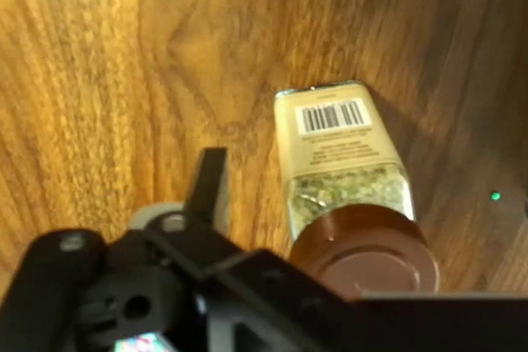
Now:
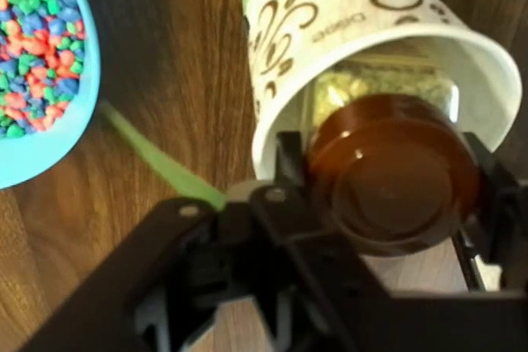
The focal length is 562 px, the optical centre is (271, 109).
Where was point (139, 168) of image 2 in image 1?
out of view
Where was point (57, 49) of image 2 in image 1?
out of view
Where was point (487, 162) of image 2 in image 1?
on the gripper
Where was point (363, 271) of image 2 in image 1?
on the gripper
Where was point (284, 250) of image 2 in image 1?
on the gripper
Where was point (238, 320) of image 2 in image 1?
out of view
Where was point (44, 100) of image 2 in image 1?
out of view
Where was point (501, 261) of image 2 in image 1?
on the gripper
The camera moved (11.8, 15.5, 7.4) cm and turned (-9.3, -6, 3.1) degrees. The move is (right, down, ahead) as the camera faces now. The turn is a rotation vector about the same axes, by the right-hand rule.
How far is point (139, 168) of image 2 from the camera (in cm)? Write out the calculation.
Match in image 1: out of view, so can't triangulate
Depth by eye: about 35.0 cm
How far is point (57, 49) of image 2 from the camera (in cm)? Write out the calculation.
Match in image 1: out of view, so can't triangulate
Depth by eye: about 24.7 cm
